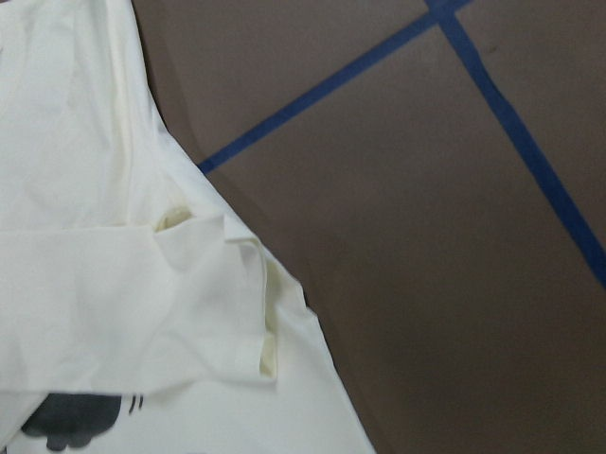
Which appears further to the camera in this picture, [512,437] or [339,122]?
[339,122]

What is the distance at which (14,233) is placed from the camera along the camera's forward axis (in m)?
0.382

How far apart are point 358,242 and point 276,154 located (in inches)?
3.22

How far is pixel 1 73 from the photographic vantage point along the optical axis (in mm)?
409

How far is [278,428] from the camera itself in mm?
276

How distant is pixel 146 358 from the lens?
31.0 centimetres

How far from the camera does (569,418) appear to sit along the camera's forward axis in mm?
221

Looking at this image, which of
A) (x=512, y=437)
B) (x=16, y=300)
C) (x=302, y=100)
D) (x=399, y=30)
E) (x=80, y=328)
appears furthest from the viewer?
(x=16, y=300)

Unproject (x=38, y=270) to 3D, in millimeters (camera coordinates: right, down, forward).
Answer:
(-223, 37, 367)

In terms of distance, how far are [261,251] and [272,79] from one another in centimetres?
11.7

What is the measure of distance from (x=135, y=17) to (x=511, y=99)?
0.292 metres

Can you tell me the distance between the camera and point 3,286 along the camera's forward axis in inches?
15.08

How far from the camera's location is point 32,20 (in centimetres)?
39.9

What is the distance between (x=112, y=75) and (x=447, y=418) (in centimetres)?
34.0

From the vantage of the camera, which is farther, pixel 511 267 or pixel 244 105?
pixel 244 105

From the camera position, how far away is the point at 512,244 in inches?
9.31

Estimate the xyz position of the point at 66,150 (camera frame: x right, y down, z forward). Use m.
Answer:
(-0.198, -0.062, 0.365)

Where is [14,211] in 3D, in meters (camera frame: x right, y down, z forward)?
(-0.255, -0.013, 0.385)

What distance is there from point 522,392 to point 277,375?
0.460 feet

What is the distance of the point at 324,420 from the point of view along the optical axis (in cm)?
26.5

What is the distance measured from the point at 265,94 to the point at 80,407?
274 mm

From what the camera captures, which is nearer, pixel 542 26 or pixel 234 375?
pixel 542 26

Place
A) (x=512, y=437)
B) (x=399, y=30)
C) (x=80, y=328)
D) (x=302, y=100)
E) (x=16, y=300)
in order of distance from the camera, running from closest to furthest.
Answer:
(x=512, y=437) < (x=399, y=30) < (x=302, y=100) < (x=80, y=328) < (x=16, y=300)
